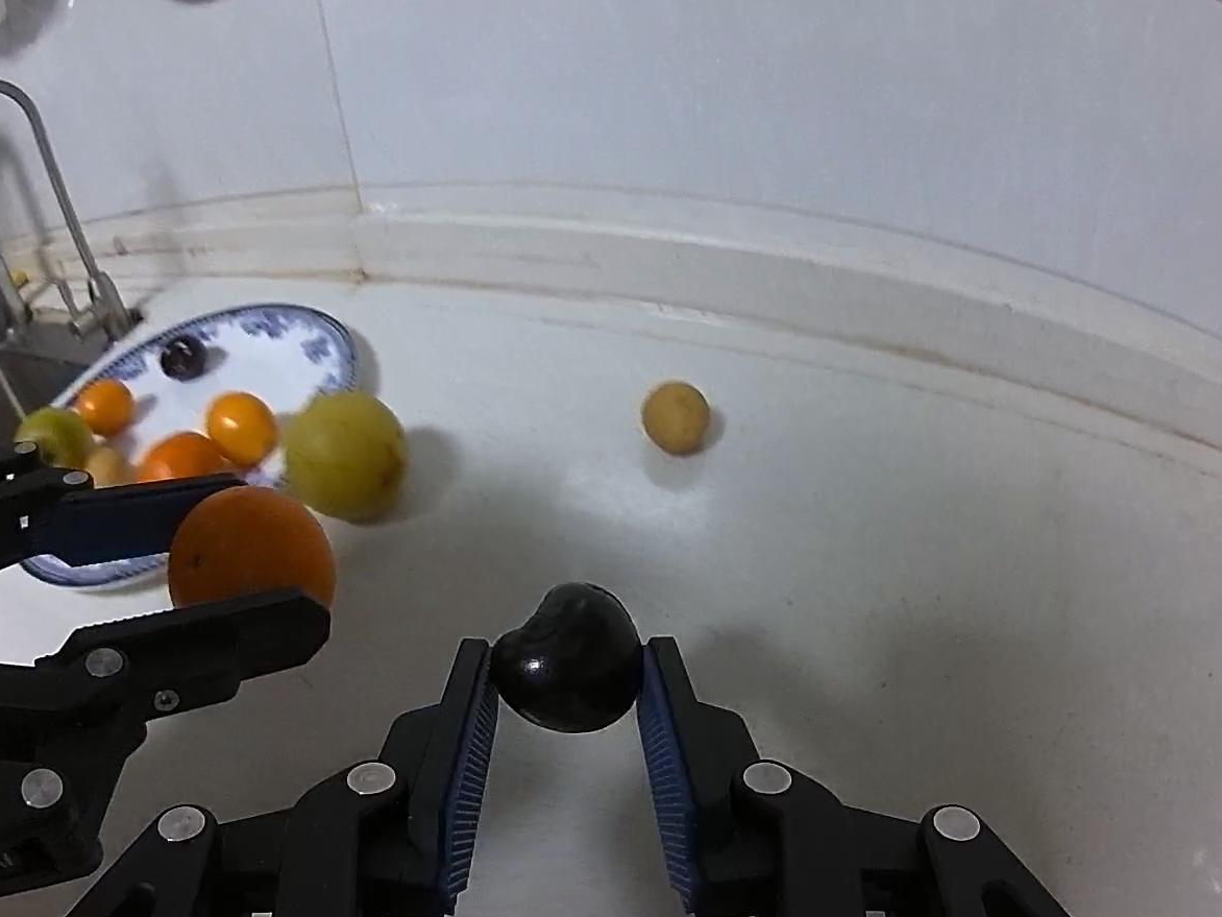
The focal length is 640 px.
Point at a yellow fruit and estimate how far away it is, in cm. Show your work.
Pixel: (345, 441)
Edge pixels: (346, 392), (346, 519)
Span in pixels = 519 - 392 = 127 px
Real span ~ 4.7 cm
Depth = focal length * real span / span in pixels = 640 * 4.7 / 127 = 23.7 cm
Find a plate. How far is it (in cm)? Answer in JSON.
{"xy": [282, 352], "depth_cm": 33.0}
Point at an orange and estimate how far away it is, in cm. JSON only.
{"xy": [246, 540], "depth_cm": 12.3}
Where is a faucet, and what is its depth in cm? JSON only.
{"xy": [107, 314], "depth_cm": 40.2}
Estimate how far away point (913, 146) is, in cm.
23.9
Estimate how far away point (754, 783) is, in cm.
7.3
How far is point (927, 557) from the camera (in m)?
0.21
